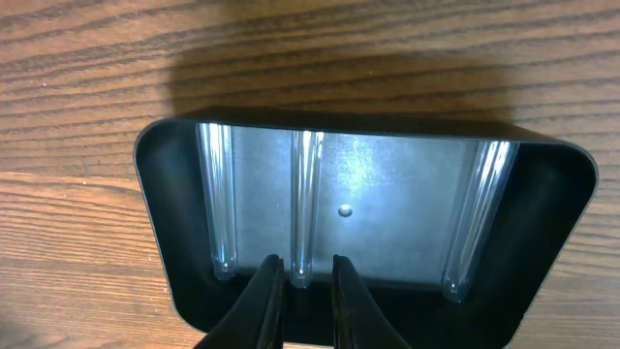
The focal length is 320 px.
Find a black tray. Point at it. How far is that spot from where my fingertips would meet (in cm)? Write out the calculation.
Where the fingertips would meet: pixel (309, 275), depth ≈ 9.9 cm
Black tray: pixel (542, 253), depth ≈ 14.5 cm
Ahead = object depth - fingertip depth = 14.5 - 9.9 = 4.6 cm
Right of the fingertips ≈ 10.7 cm
Down from the fingertips ≈ 0.4 cm
Straight-line distance = sqrt(ahead^2 + right^2 + down^2) = sqrt(4.6^2 + 10.7^2 + 0.4^2) = 11.7 cm
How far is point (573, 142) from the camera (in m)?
0.158
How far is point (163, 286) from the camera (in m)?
0.231
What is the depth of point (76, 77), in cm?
16.3
